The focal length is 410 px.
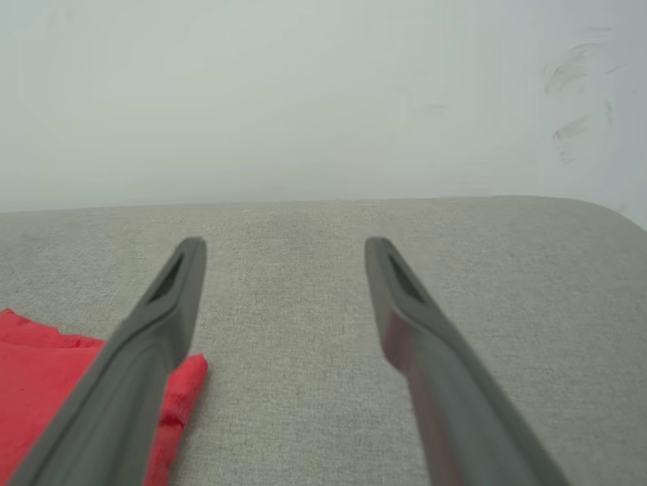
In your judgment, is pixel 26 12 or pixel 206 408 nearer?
pixel 206 408

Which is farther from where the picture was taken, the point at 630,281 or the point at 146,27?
the point at 146,27

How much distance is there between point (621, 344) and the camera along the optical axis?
12.27 inches

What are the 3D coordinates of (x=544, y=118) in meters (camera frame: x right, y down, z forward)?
(0.336, -0.191, 0.635)

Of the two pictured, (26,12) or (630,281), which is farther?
(26,12)

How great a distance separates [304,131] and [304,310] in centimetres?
39.8

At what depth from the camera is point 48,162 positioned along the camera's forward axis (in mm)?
694

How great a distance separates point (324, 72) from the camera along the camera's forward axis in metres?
0.605

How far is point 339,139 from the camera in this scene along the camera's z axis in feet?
2.166

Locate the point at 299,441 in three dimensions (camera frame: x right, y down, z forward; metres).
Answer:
(-0.015, 0.121, 0.249)

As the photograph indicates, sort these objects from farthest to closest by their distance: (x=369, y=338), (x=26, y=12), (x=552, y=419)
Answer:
(x=26, y=12)
(x=369, y=338)
(x=552, y=419)

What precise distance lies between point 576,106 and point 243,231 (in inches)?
21.10

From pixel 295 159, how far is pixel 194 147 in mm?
178

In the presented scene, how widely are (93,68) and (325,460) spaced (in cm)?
66.9

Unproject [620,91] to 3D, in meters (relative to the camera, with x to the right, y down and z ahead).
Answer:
(0.435, -0.223, 0.611)

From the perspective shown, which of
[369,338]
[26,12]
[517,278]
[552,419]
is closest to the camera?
[552,419]

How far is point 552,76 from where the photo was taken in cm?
60.3

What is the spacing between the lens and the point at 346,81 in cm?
61.2

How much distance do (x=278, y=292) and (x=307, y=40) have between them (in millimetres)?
413

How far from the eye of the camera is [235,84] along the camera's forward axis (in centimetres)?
61.6

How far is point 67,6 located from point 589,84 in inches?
31.41

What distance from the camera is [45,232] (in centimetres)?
47.5

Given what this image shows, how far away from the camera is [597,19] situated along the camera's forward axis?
563 millimetres
